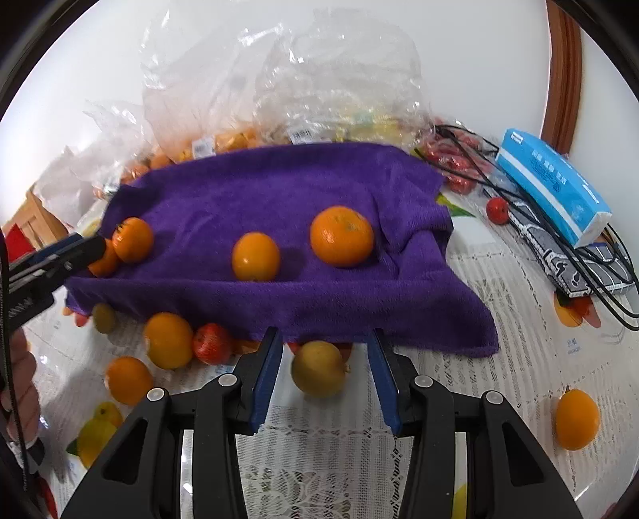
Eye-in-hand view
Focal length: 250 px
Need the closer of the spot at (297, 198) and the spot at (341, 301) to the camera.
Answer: spot at (341, 301)
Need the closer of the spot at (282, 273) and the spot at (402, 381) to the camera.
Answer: spot at (402, 381)
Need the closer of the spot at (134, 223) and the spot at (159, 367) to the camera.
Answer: spot at (159, 367)
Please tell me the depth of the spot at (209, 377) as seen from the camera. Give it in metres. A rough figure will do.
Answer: 0.13
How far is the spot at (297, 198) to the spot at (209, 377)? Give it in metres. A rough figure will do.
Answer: 0.18
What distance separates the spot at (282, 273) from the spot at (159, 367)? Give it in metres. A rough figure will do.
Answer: 0.10
